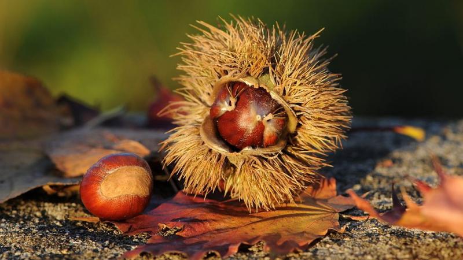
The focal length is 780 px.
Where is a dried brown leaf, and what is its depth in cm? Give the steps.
Location: (98, 147)
Endpoints: (48, 155), (165, 135)
Size in the image = sqrt((165 - 48)**2 + (155 - 135)**2) = 119 px
Real size ~ 5.4 cm
Distance = focal length * real size / size in the image = 780 * 5.4 / 119 = 35.4 cm
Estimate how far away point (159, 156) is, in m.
0.331
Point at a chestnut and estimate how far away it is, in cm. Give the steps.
Location: (247, 116)
Endpoints: (215, 100), (282, 133)
Size in the image = sqrt((282 - 215)**2 + (133 - 100)**2) = 75 px
Real size ~ 2.8 cm
Distance = focal length * real size / size in the image = 780 * 2.8 / 75 = 29.1 cm
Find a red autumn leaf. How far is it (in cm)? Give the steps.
Location: (161, 105)
Endpoints: (158, 127), (163, 85)
Size in the image = sqrt((163 - 158)**2 + (127 - 85)**2) = 42 px
Real size ~ 2.3 cm
Distance = focal length * real size / size in the image = 780 * 2.3 / 42 = 42.7 cm
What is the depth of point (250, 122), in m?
0.293
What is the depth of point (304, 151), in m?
0.300
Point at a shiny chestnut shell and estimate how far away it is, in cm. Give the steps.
Location: (117, 186)
Endpoints: (83, 204), (150, 170)
Size in the image = sqrt((150 - 83)**2 + (204 - 170)**2) = 75 px
Real size ~ 2.8 cm
Distance = focal length * real size / size in the image = 780 * 2.8 / 75 = 29.1 cm
